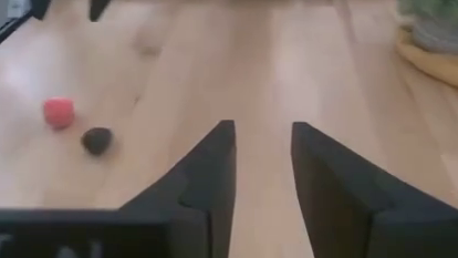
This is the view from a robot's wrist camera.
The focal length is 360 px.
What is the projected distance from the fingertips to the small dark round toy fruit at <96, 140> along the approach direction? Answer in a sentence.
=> The axial distance from the jaws to the small dark round toy fruit at <96, 140> is 18.5 centimeters.
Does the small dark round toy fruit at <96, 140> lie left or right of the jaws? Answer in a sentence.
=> Relative to the end effector, the small dark round toy fruit at <96, 140> falls on the left.
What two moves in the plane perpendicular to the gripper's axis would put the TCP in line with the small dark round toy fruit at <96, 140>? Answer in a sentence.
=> Move the gripper 12.6 centimeters to the left and 10.2 centimeters down.
